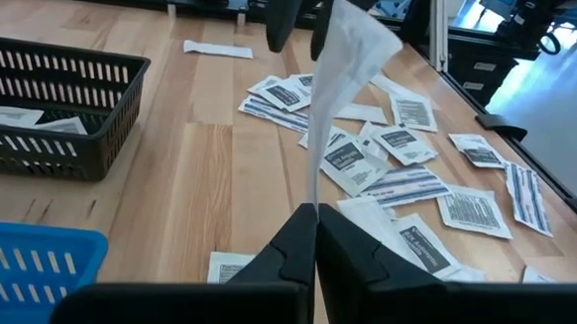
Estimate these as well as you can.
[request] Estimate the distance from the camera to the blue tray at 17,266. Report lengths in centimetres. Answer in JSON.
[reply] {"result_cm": 15}
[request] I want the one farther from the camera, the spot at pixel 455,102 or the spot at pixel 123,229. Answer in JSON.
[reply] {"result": "spot at pixel 455,102"}
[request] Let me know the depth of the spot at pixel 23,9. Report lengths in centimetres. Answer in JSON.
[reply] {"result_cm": 43}
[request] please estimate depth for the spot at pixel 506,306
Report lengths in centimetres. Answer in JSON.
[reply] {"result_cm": 4}
